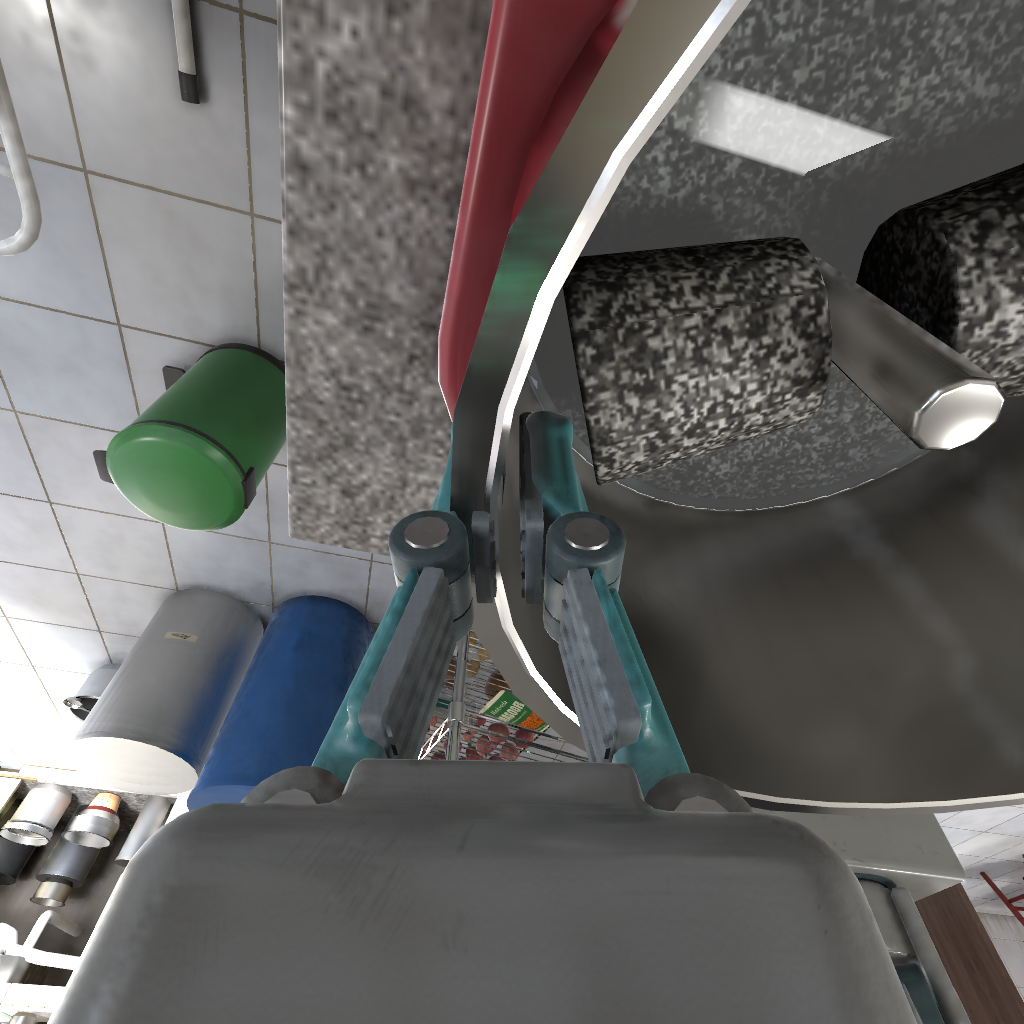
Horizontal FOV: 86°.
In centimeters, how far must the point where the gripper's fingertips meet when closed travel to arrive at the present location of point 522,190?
11.1

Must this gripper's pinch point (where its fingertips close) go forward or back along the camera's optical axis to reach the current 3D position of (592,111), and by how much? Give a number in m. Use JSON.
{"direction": "back", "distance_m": 0.069}

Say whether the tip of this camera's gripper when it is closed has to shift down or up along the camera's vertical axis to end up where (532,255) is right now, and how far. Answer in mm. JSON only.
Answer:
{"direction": "up", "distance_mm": 29}

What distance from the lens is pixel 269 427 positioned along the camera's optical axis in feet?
3.752

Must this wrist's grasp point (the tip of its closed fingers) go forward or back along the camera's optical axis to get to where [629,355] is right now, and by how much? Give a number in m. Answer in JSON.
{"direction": "forward", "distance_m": 0.040}

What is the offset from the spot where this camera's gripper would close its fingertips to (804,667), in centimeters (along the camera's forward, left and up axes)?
(9.7, -12.5, -7.4)

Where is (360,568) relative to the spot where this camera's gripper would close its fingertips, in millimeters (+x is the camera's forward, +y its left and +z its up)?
(1550, 468, -182)

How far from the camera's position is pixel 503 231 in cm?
23.6

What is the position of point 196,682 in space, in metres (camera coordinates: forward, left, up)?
(1.557, 0.900, -0.486)

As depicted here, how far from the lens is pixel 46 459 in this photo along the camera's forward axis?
144.4 cm

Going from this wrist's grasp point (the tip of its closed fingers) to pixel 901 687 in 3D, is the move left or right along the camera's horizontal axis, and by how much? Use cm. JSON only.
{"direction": "right", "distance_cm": 15.8}

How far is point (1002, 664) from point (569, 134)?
0.256 m

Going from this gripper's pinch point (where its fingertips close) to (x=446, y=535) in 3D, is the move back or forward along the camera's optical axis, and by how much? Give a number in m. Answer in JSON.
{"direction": "back", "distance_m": 0.035}

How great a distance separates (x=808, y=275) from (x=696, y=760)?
0.165 m

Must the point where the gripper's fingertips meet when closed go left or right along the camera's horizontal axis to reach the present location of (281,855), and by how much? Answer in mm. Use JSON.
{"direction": "left", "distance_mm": 21}

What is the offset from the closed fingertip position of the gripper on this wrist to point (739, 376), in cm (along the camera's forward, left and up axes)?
(4.3, -7.5, 3.7)

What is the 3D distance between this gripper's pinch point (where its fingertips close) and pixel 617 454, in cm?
7.0

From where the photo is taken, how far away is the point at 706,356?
0.176 m

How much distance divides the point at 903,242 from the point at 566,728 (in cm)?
20.1

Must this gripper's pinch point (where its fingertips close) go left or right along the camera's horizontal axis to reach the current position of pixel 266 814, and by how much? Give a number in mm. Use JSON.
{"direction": "left", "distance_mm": 24}
